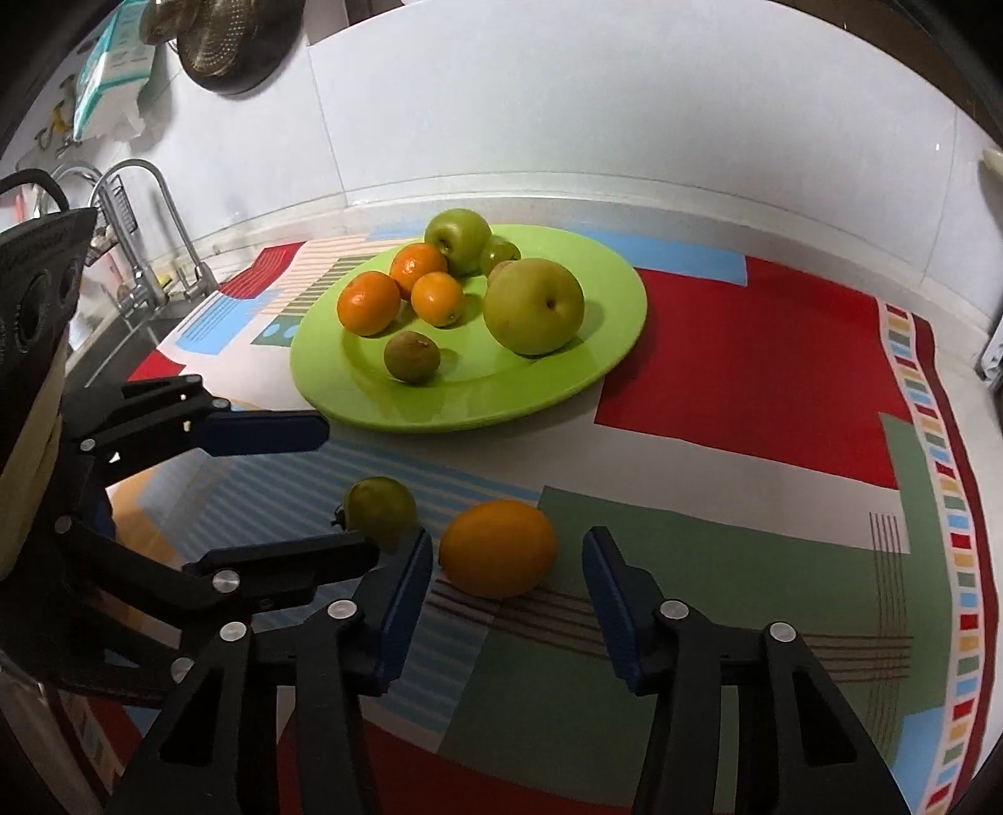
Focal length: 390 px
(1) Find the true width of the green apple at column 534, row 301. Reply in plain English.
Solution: Around 4.9 centimeters, I'd say.
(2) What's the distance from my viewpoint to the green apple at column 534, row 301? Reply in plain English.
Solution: Depth: 16.5 centimeters.
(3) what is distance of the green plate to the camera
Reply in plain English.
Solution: I'd estimate 17.7 centimeters.
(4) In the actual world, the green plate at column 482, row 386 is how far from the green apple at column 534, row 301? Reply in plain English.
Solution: Roughly 4.6 centimeters.
